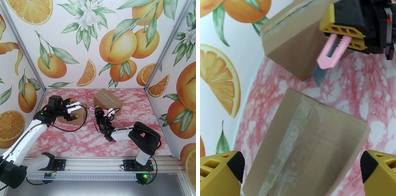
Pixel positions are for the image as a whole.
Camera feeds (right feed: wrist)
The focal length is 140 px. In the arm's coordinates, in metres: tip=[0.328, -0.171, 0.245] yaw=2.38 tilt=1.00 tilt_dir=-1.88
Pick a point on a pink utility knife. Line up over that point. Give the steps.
Pink utility knife: pixel (329, 57)
Spot straight below the gripper: (352, 145)
Gap right in the picture ≈ 0.019 m, after correcting for the viewing angle (in raw pixels, the point is left of the landing spot)
Gap up in the picture ≈ 0.111 m
Picture right, in the arm's axes = (cos(yaw), sin(yaw)) = (cos(2.38), sin(2.38)) = (-0.724, 0.690)
Picture up, in the arm's axes = (-sin(yaw), cos(yaw)) = (-0.690, -0.724)
Move = gap right × picture right + gap up × picture up = 0.019 × (-0.724, 0.690) + 0.111 × (-0.690, -0.724) = (-0.090, -0.067) m
New position = tip + move = (0.328, -0.171) + (-0.090, -0.067) = (0.238, -0.238) m
Length of the move = √((-0.090)² + (-0.067)²) = 0.112 m
Already lined up (within 0.02 m)? 0.112 ≥ 0.02, so no
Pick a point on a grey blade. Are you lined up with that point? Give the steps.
Grey blade: pixel (318, 76)
Spot straight below the gripper: (352, 145)
Gap right in the picture ≈ -0.002 m
Gap up in the picture ≈ 0.092 m
Picture right, in the arm's axes = (cos(yaw), sin(yaw)) = (cos(2.38), sin(2.38)) = (-0.724, 0.690)
Picture up, in the arm's axes = (-sin(yaw), cos(yaw)) = (-0.690, -0.724)
Move = gap right × picture right + gap up × picture up = -0.002 × (-0.724, 0.690) + 0.092 × (-0.690, -0.724) = (-0.062, -0.068) m
New position = tip + move = (0.328, -0.171) + (-0.062, -0.068) = (0.266, -0.239) m
Length of the move = √((-0.062)² + (-0.068)²) = 0.092 m
Lined up (within 0.02 m)? 0.092 ≥ 0.02, so no
